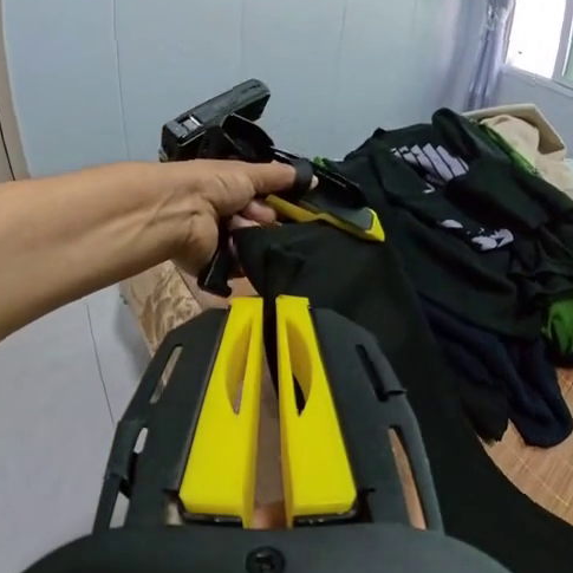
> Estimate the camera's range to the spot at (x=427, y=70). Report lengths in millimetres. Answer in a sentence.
The range from the camera to the spot at (x=427, y=70) is 1802 mm.
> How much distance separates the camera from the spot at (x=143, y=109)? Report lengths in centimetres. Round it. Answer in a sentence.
The spot at (x=143, y=109) sits 111 cm from the camera.
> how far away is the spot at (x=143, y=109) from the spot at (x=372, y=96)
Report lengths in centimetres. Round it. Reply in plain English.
Straight-line distance, the spot at (x=372, y=96) to the spot at (x=143, y=109): 127 cm.
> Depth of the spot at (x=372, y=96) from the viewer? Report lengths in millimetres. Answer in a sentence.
Relative to the camera, the spot at (x=372, y=96) sits at a depth of 1716 mm.
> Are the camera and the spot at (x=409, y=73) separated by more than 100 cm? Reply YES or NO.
YES
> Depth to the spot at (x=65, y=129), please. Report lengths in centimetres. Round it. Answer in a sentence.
The spot at (x=65, y=129) is at a depth of 97 cm.
